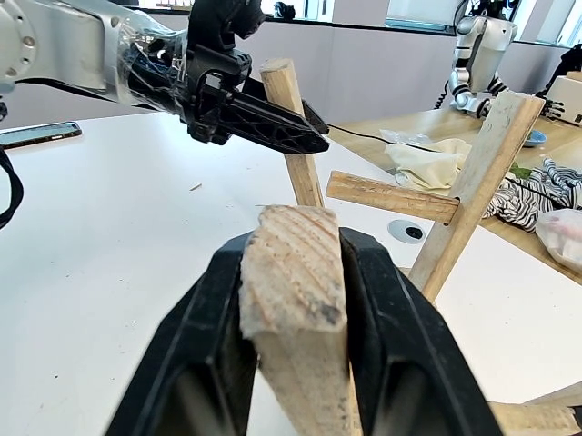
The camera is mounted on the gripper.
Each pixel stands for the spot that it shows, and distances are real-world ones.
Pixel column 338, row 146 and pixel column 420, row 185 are 9.2 in apart.
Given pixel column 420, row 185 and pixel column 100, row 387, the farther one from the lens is pixel column 420, row 185.
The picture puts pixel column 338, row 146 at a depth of 26.7 in.
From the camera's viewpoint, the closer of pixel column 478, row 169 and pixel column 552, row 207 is pixel column 478, row 169.
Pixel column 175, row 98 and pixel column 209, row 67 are 1.2 in apart.
